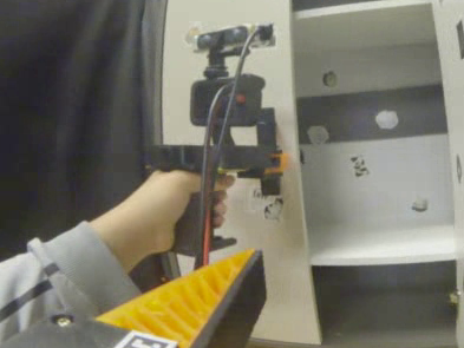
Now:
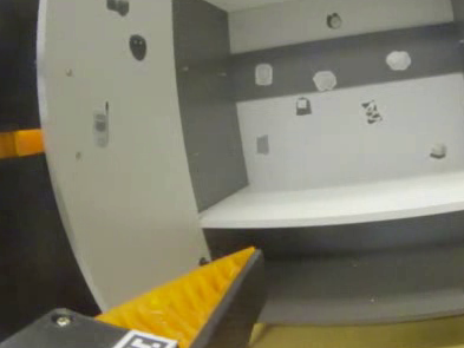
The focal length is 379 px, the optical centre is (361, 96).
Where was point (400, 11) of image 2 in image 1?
[392, 72]
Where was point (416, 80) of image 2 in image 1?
[402, 139]
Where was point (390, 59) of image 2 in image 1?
[379, 118]
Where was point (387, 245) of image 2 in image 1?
[367, 289]
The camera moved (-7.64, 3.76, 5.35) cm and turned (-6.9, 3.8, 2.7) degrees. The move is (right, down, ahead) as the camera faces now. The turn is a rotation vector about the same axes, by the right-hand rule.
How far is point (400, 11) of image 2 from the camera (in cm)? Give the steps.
Same point in image 1: (392, 72)
Lens distortion: too large to triangulate
Estimated depth: about 79.8 cm
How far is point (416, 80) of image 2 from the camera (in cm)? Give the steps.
Same point in image 1: (402, 139)
Lens distortion: too large to triangulate
Estimated depth: about 80.0 cm
